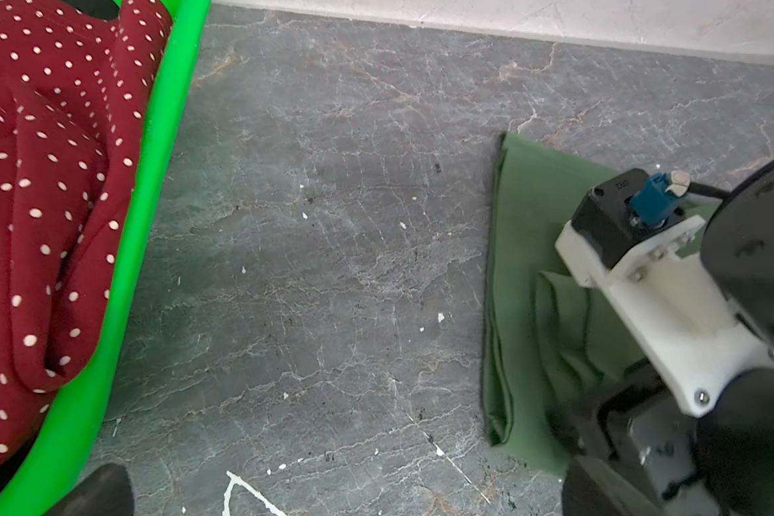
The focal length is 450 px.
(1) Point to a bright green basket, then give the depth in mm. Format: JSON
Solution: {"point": [145, 207], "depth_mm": 186}
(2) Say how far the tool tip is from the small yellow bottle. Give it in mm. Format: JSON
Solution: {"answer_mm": null}
